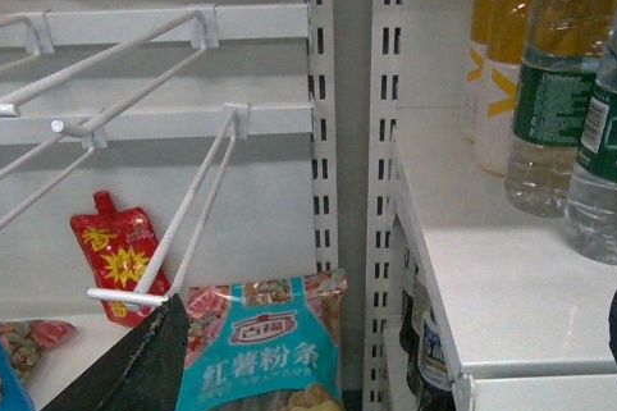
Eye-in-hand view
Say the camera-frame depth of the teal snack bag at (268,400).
It's roughly 48.6 centimeters from the lens.
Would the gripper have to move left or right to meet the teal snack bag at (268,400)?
That's left.
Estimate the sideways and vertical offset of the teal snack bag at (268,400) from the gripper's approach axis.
Go 8.4 centimeters to the left and 33.4 centimeters down.
